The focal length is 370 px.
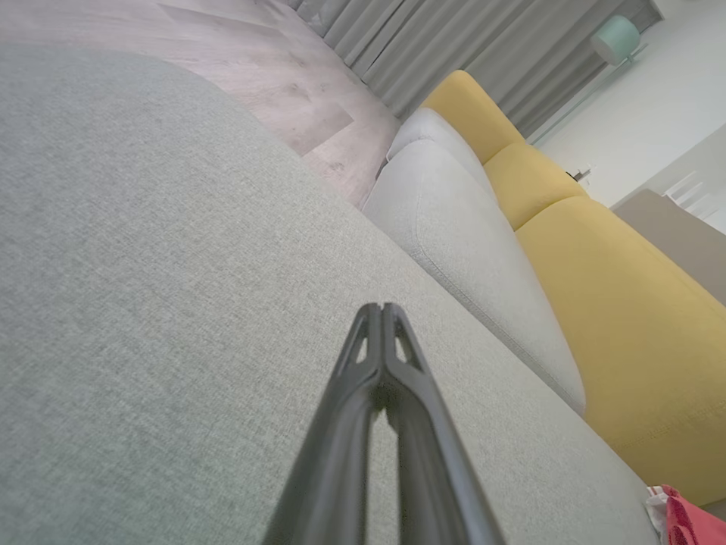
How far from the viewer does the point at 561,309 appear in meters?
1.073

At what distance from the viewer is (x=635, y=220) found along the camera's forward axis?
5.164 ft

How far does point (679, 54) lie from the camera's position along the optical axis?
2.233 meters

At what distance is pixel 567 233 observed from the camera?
1.334 metres

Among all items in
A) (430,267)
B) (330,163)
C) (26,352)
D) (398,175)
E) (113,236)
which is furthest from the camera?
(330,163)

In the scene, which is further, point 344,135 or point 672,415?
point 344,135

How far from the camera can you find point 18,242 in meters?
0.149

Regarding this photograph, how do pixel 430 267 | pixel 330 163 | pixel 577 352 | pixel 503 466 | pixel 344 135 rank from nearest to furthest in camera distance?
1. pixel 503 466
2. pixel 430 267
3. pixel 577 352
4. pixel 330 163
5. pixel 344 135

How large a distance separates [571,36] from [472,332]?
3.665 meters

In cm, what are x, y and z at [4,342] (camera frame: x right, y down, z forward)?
(-12.2, 2.4, 12.5)

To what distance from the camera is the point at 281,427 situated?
6.71 inches

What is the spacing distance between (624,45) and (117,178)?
3.436m

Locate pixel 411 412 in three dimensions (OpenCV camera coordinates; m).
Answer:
(0.009, 0.027, 0.069)

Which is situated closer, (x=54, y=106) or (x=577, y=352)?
(x=54, y=106)

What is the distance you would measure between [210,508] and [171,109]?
0.919ft

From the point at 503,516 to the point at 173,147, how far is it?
1.086 ft

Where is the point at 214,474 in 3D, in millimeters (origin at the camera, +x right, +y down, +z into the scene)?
(-58, 78, 141)

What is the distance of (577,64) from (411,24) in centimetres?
146.2

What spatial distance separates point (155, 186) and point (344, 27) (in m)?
3.639

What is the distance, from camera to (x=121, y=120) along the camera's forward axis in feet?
0.795

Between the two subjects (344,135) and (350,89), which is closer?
(344,135)

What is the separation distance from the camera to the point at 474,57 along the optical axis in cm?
318.8

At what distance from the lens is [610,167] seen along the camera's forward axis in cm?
198.8
